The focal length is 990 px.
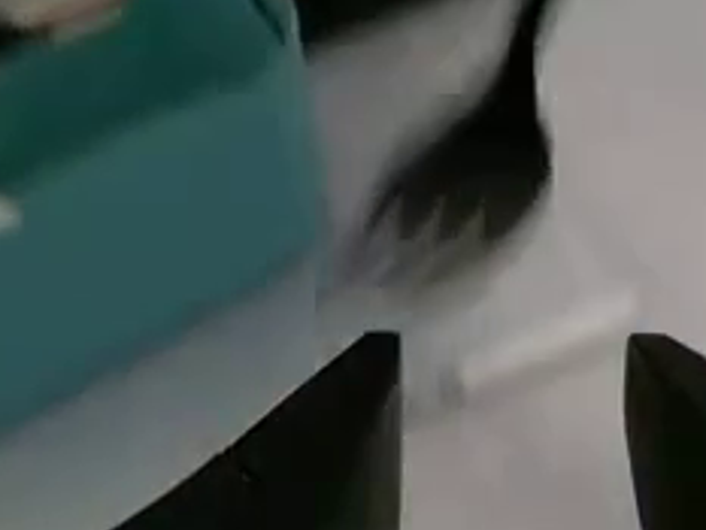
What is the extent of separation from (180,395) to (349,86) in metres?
0.21

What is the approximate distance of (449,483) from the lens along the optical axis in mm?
405

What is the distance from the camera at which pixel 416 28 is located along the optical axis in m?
0.60

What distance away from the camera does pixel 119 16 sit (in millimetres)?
539

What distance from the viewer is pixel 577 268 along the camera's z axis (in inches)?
17.96

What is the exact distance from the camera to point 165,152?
40.5cm

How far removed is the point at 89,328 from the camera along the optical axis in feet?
1.50

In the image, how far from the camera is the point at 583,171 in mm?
494

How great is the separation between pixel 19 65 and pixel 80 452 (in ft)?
0.72

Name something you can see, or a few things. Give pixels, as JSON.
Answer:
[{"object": "black-handled fork", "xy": [459, 155]}]

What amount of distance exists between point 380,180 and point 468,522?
0.656ft

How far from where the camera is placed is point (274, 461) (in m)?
0.07

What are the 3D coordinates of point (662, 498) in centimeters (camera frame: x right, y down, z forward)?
(2.9, 2.2, 9.1)

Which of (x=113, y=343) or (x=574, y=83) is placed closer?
(x=113, y=343)

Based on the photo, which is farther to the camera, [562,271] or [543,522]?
[562,271]

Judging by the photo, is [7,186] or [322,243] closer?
[322,243]

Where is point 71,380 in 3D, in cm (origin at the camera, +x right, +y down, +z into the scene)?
(-13.2, 5.3, 47.6)

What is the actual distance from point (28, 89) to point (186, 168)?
185mm
